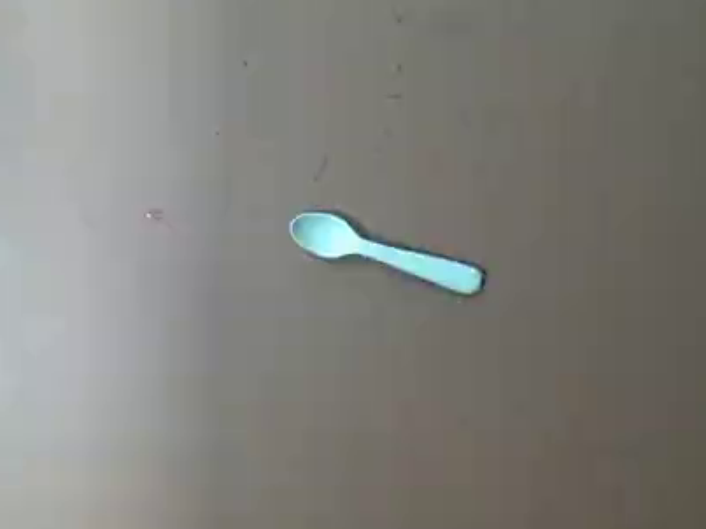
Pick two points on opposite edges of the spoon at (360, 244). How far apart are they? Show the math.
Physical size ≈ 16.0 cm
Endpoints: (289, 226), (483, 275)
Size in pixels = sqrt((483 - 289)^2 + (275 - 226)^2) = 200 px
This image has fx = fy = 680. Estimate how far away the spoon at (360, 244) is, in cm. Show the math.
Distance from the camera = focal length * physical size / size in pixels = 680 * 16.0 / 200 = 54.4 cm
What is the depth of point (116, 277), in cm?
55.0
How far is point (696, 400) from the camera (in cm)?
56.2
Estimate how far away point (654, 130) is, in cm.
52.2
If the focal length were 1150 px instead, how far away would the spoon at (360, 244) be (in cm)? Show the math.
Distance from the camera = focal length * physical size / size in pixels = 1150 * 16.0 / 200 = 92.0 cm
